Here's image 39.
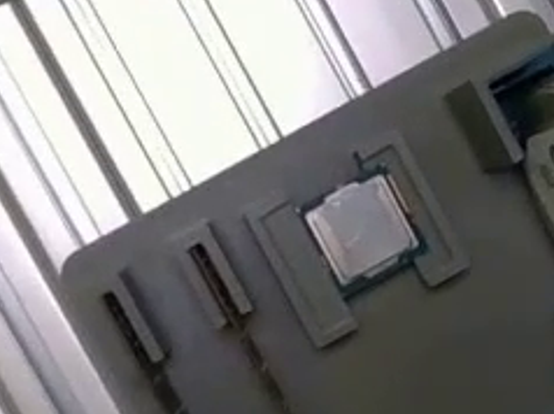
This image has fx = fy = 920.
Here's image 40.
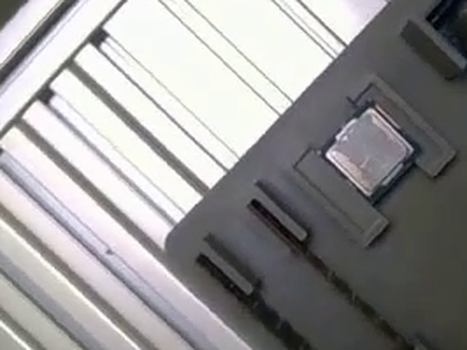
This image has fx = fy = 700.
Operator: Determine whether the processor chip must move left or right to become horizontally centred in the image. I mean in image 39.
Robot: Left
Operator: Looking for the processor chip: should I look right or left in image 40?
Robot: Right
